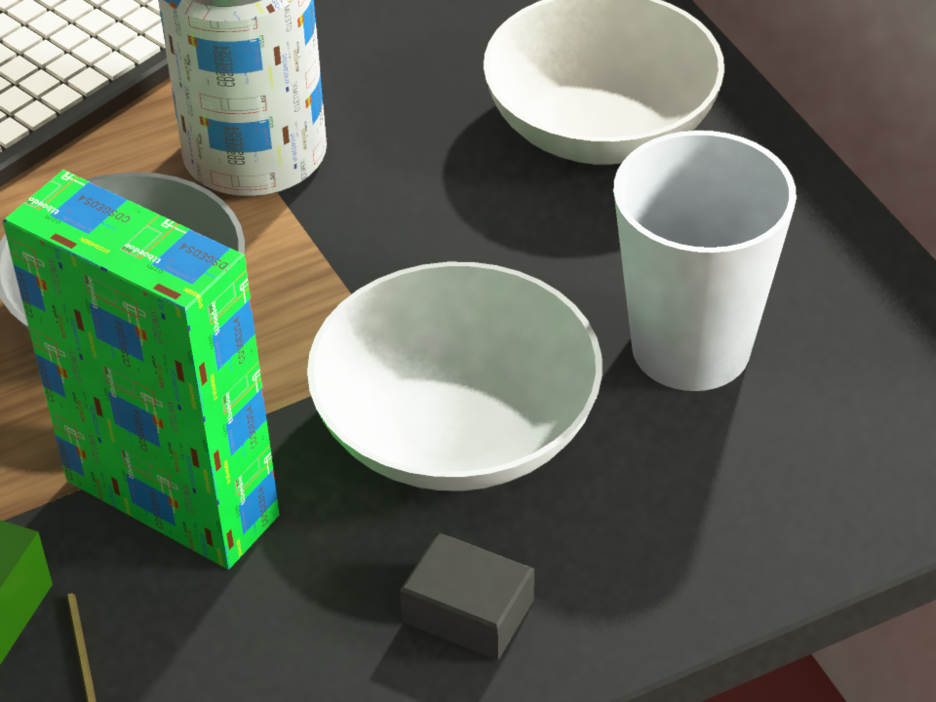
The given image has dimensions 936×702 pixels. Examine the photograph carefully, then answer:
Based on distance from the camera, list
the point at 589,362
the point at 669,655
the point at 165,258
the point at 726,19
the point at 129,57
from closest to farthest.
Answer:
the point at 165,258 < the point at 669,655 < the point at 589,362 < the point at 129,57 < the point at 726,19

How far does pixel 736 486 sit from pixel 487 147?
0.876 ft

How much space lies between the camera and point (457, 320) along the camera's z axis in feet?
3.317

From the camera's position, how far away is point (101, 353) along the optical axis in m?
0.868

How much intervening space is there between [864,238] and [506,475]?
267 millimetres

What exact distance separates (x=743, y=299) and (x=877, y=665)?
25.82 inches

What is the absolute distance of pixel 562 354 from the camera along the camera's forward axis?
98.8 cm

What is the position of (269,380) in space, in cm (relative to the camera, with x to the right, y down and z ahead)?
(-9.7, 1.5, 100.8)

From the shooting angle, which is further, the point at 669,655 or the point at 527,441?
the point at 527,441

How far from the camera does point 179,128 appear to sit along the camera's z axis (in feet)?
3.573

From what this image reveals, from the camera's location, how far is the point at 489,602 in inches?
34.74

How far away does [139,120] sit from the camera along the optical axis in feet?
3.760

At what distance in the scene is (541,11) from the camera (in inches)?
45.13

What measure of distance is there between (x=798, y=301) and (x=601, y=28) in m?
0.217

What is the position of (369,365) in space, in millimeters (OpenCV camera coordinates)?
(-48, 7, 995)

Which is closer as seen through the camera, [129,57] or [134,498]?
[134,498]

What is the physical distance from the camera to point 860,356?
3.322 feet
